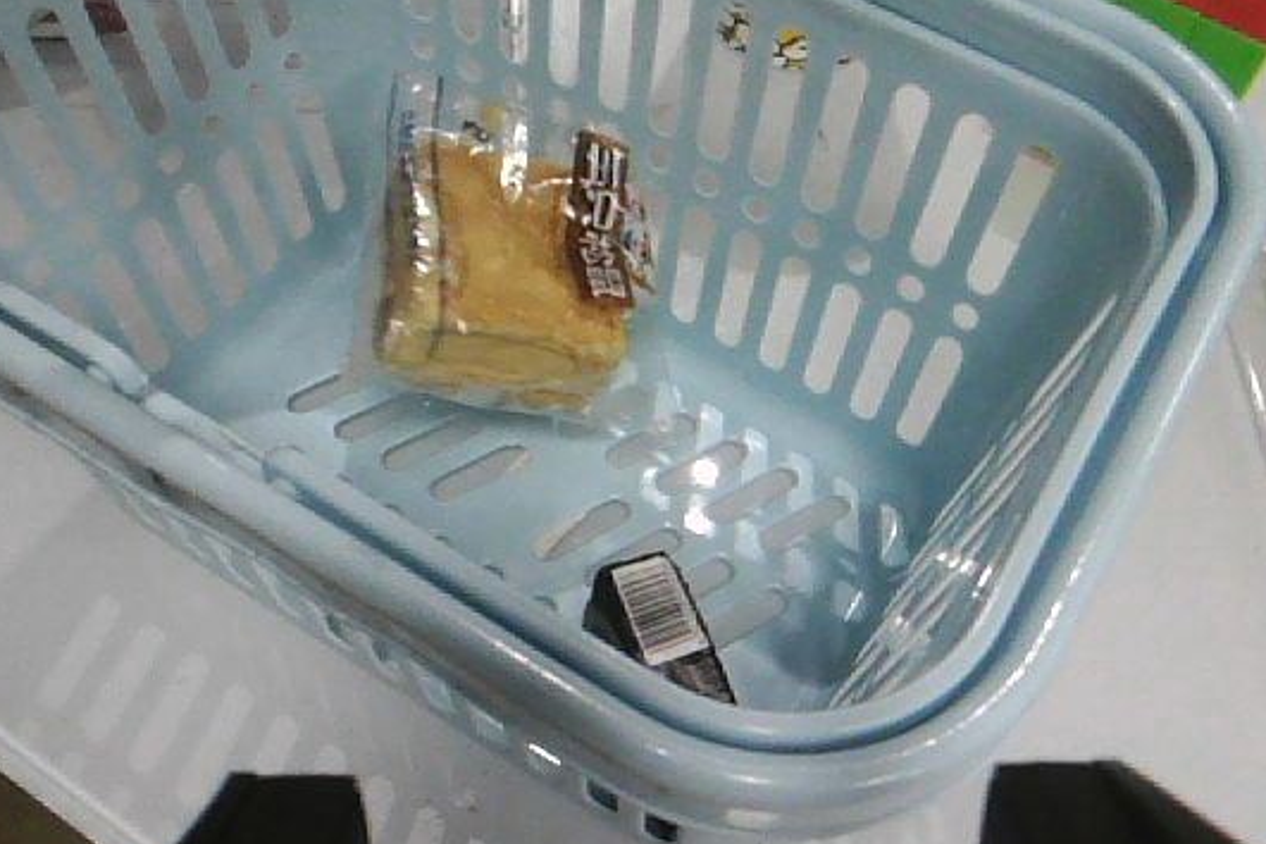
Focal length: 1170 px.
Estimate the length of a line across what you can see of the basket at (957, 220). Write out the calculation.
Real span ≈ 22.4 cm
Edge pixels: (32, 417), (1167, 417)
Apparent span = 1167 - 32 = 1135 px
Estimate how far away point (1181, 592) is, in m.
0.434
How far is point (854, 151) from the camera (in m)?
0.346
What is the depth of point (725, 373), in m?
0.449
